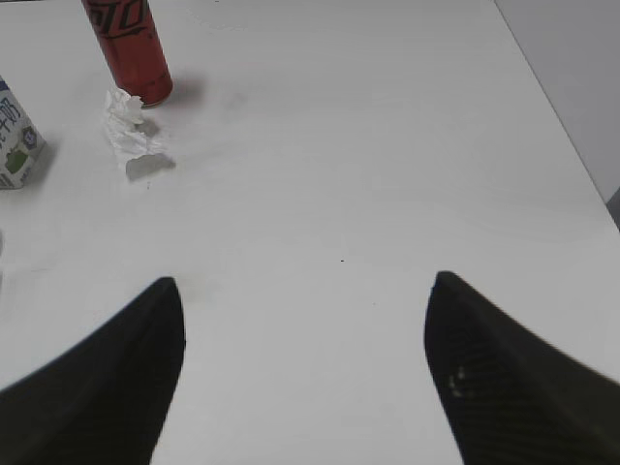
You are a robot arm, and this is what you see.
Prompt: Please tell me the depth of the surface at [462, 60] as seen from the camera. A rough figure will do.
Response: approx. 54 cm

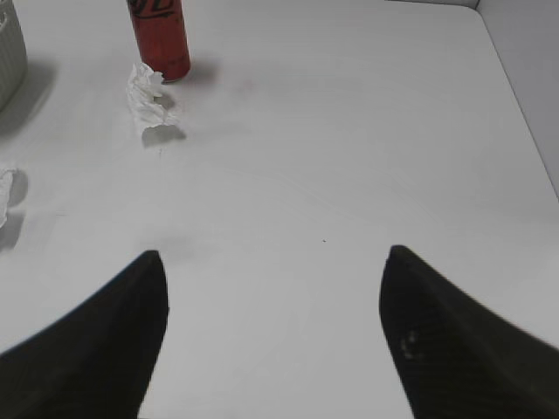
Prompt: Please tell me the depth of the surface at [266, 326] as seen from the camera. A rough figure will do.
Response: approx. 34 cm

